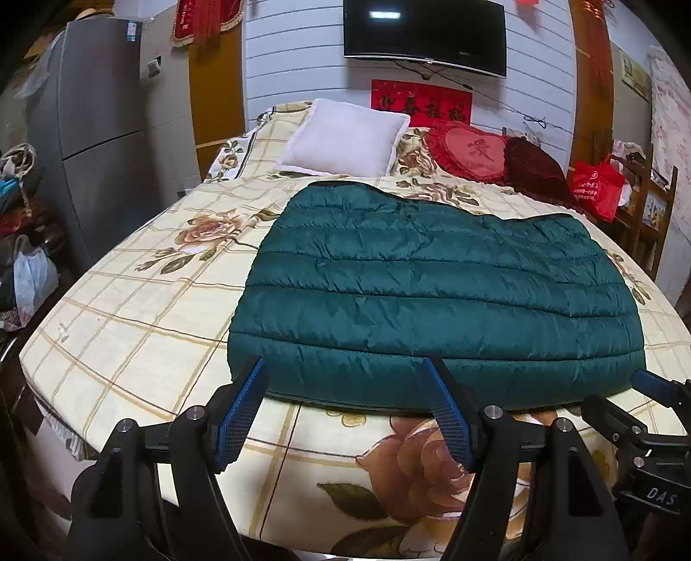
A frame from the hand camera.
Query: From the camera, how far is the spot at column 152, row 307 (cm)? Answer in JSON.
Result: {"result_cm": 29.8}
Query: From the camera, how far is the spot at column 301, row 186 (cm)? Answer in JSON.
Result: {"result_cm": 64.6}
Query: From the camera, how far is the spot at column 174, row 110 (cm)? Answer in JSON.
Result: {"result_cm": 103.5}
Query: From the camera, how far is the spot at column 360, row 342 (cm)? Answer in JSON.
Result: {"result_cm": 17.3}
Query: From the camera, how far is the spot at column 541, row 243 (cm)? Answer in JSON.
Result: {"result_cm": 26.2}
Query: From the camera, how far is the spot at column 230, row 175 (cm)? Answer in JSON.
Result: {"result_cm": 90.4}
